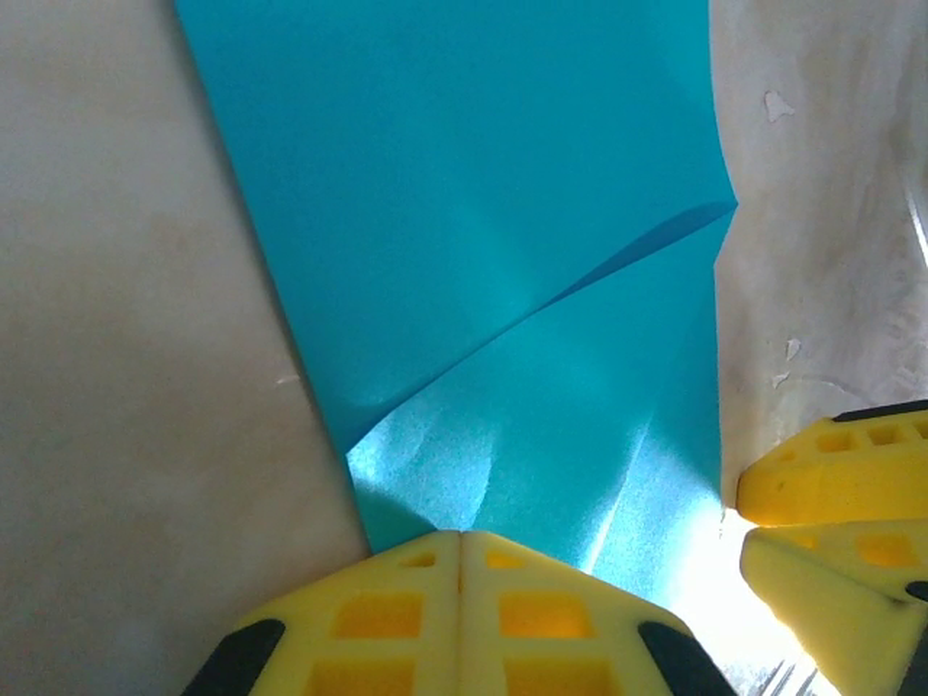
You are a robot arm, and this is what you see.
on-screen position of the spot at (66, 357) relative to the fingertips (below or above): above
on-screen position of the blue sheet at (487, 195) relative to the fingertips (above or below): above
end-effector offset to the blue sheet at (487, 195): 0cm to the right; 6cm up; 2cm forward
